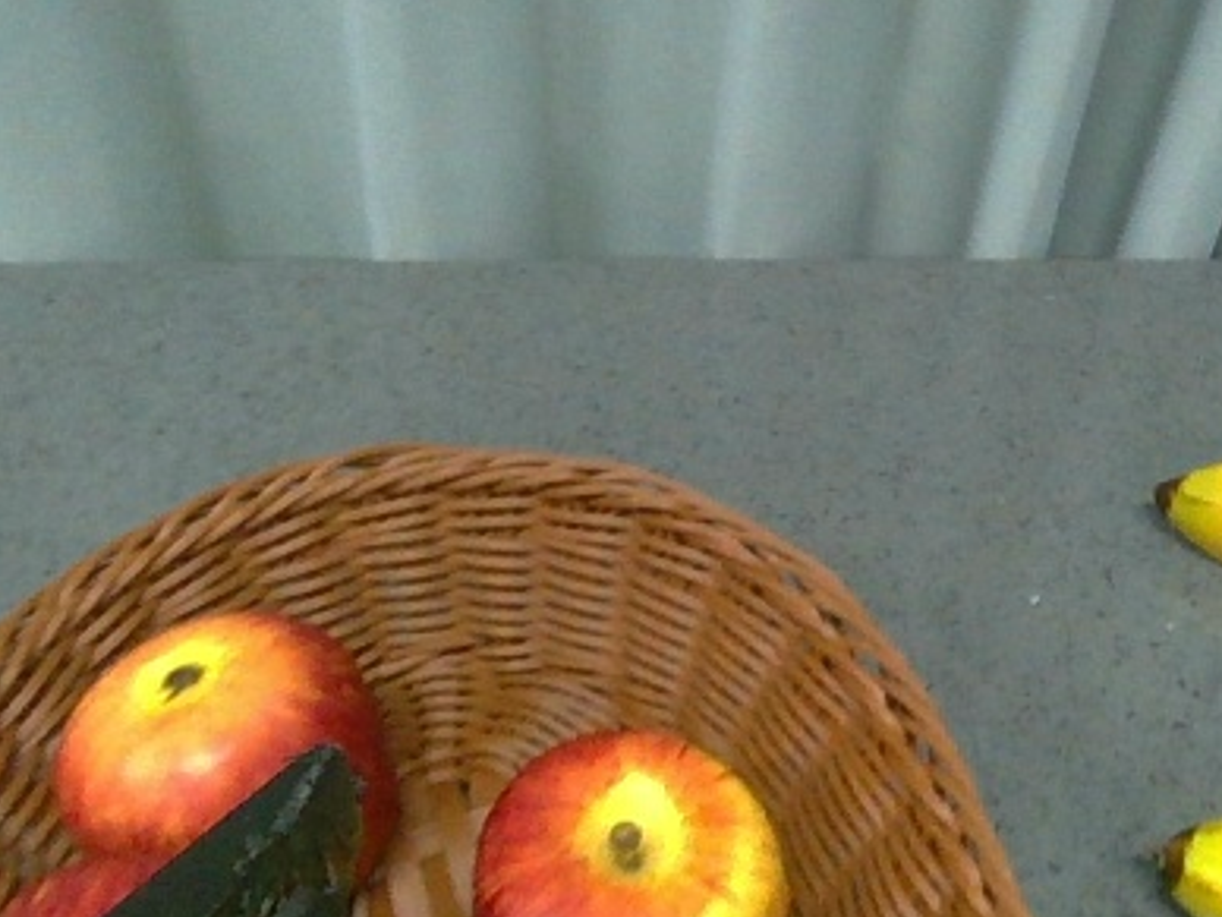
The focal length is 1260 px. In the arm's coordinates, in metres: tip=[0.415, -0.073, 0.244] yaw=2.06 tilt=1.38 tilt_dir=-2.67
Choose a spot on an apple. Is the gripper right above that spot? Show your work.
Apple: at (631, 877)
Spot straight below the gripper: below the image
Offset right in the image ≈ -0.020 m
Offset up in the image ≈ 0.079 m
Image right, in the arm's axes = (cos(yaw), sin(yaw)) = (cos(2.06), sin(2.06)) = (-0.470, 0.883)
Image up, in the arm's axes = (-sin(yaw), cos(yaw)) = (-0.883, -0.470)
Move = offset right * image right + offset up * image up = -0.020 * (-0.470, 0.883) + 0.079 * (-0.883, -0.470) = (-0.060, -0.055) m
Target = tip + move = (0.415, -0.073) + (-0.060, -0.055) = (0.355, -0.128) m
Distance to move = sqrt((-0.060)^2 + (-0.055)^2) = 0.081 m
Lined up (within 0.02 m)? 0.081 >= 0.02, so no
